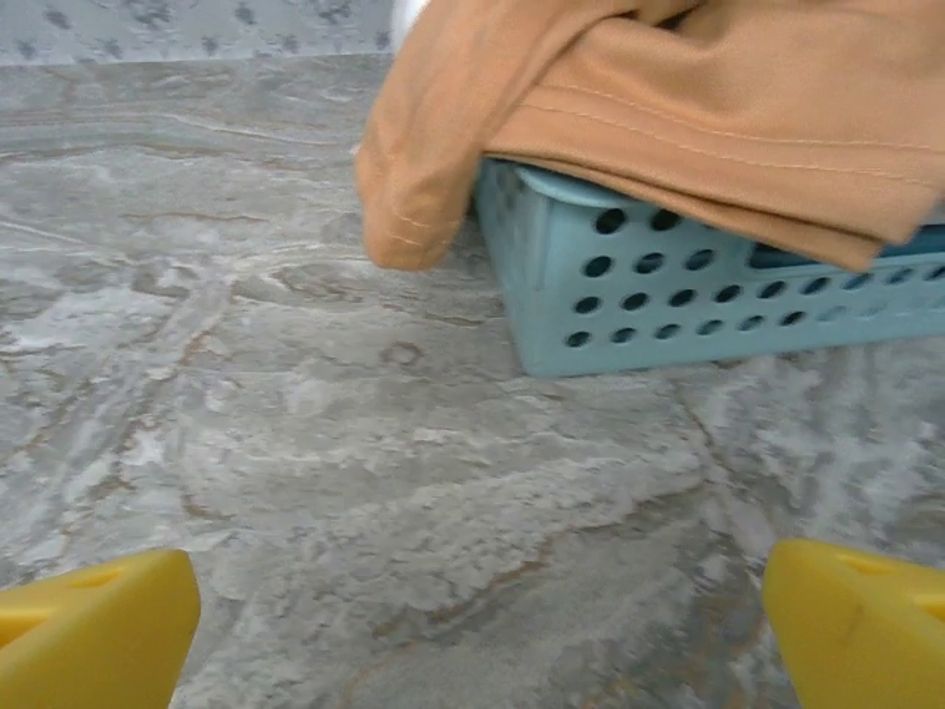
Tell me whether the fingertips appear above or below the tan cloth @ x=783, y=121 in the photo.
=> Below
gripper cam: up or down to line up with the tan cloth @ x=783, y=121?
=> Up
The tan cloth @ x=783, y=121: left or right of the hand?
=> Right
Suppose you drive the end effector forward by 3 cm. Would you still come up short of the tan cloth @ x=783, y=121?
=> Yep
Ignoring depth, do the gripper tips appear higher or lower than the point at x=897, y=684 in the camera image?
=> Higher
